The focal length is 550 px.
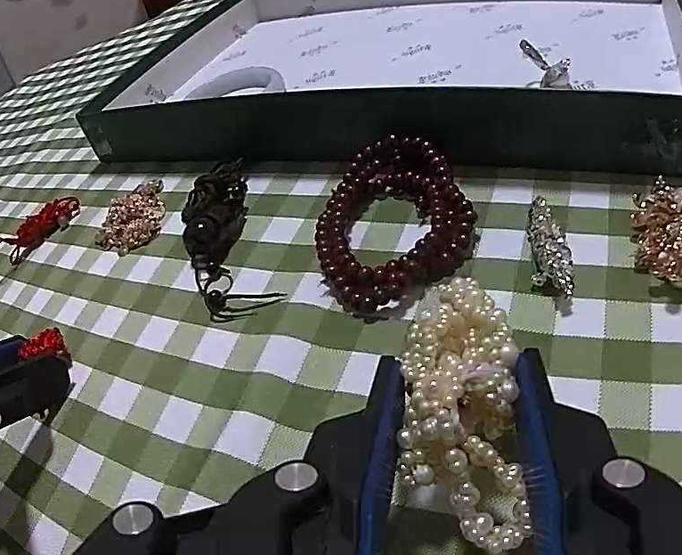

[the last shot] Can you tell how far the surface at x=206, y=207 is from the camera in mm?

232 mm.

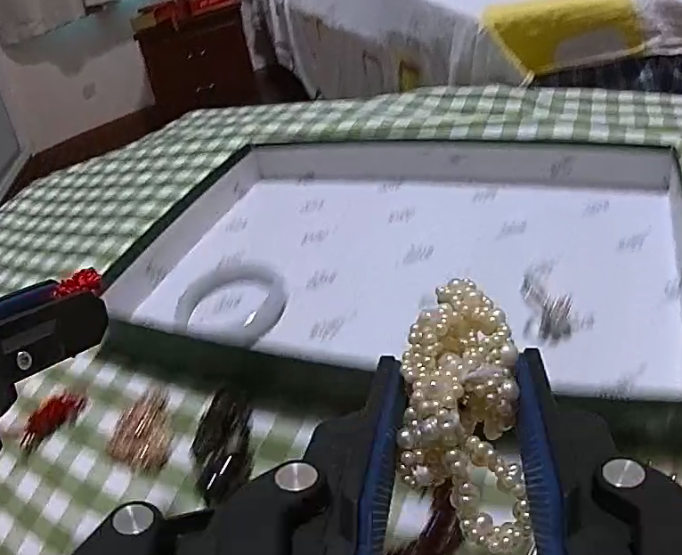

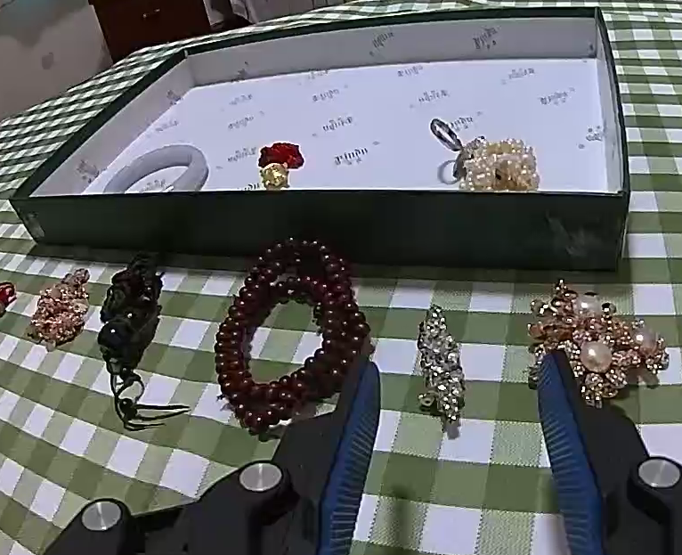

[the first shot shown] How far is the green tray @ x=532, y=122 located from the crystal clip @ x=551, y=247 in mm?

53 mm.

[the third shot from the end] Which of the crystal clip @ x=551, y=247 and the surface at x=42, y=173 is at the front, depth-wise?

The crystal clip @ x=551, y=247.

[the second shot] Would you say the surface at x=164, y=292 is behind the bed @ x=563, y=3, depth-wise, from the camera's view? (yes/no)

No.

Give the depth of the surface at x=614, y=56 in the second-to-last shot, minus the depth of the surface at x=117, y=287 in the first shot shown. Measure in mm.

357 mm.

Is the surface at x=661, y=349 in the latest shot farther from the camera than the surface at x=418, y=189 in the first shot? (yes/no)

No.

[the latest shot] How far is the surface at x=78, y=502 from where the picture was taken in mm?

169 mm.

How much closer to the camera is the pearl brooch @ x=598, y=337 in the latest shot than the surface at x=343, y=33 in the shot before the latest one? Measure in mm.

930 mm.

